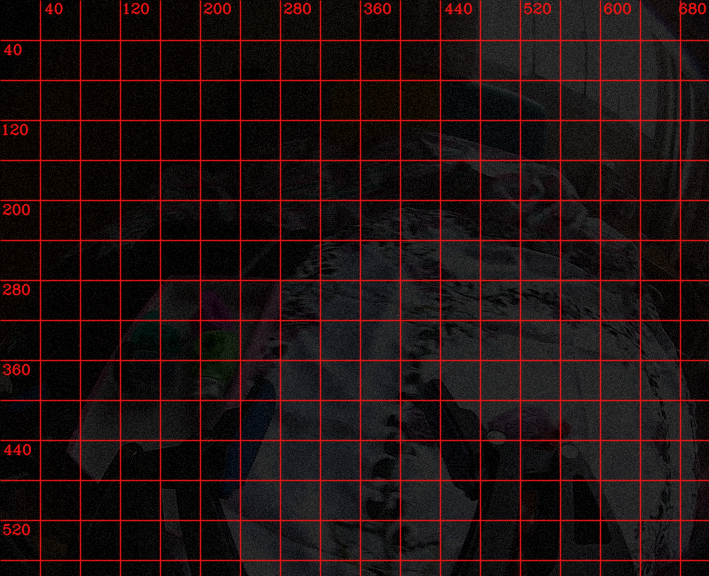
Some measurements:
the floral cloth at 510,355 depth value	28.5cm
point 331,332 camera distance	31.3cm
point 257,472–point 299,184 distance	63.2cm
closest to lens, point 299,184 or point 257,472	point 257,472
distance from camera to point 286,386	25.9cm
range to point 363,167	64.4cm
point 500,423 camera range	20.8cm
